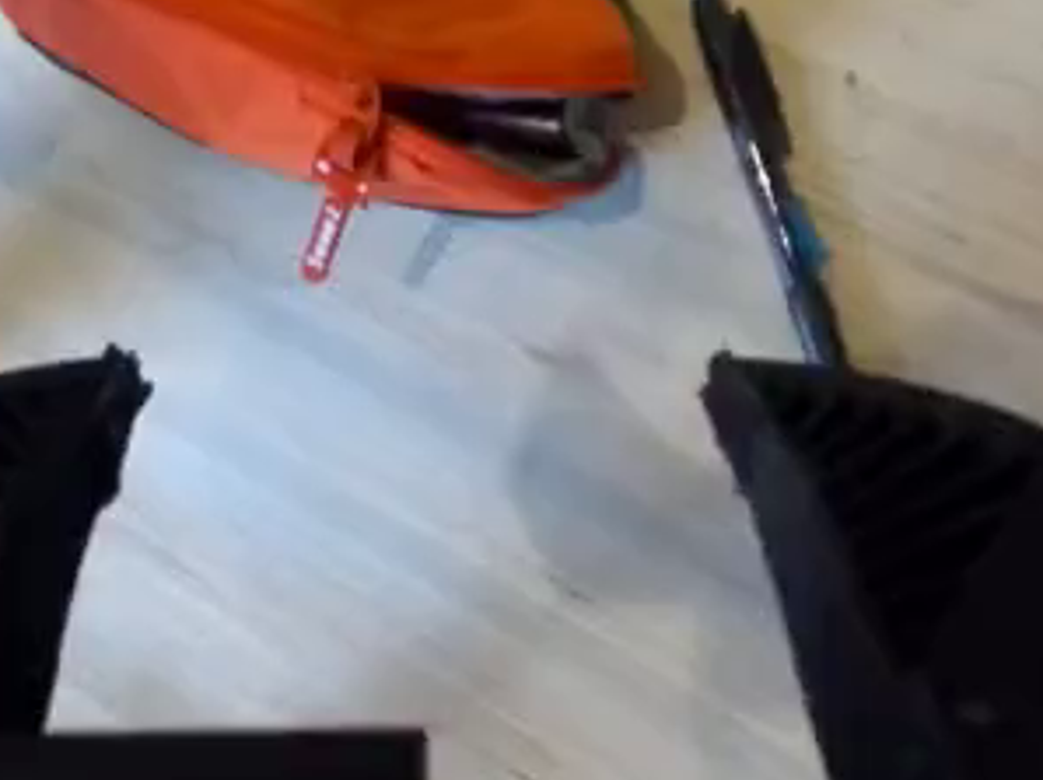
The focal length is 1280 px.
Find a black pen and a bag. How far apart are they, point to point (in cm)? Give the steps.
Black pen: pixel (764, 176), depth ≈ 39.2 cm
Bag: pixel (292, 19), depth ≈ 35.1 cm
Difference across the image ≈ 14.6 cm
Depth difference = 39.2 - 35.1 = 4.1 cm
Straight-line distance = √(difference across the image² + depth difference²) = √(14.6² + 4.1²) = 15.2 cm
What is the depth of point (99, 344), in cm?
47.8
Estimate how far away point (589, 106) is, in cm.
37.7
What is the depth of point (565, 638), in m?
0.42
